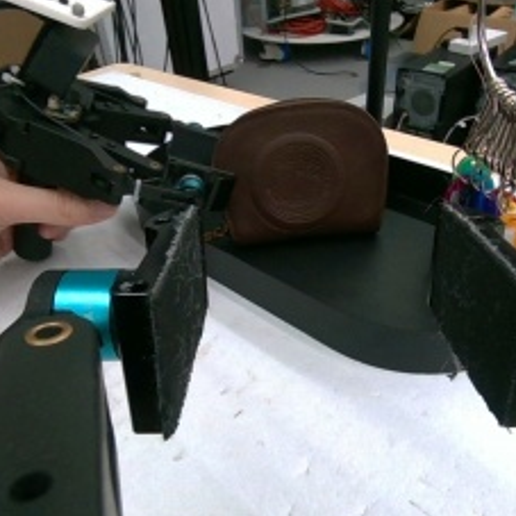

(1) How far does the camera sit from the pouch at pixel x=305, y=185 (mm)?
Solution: 294
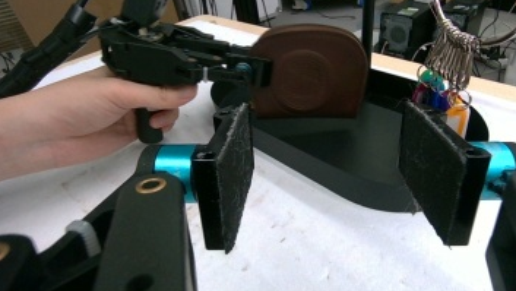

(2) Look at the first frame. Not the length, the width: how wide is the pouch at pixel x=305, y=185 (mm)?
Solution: 92
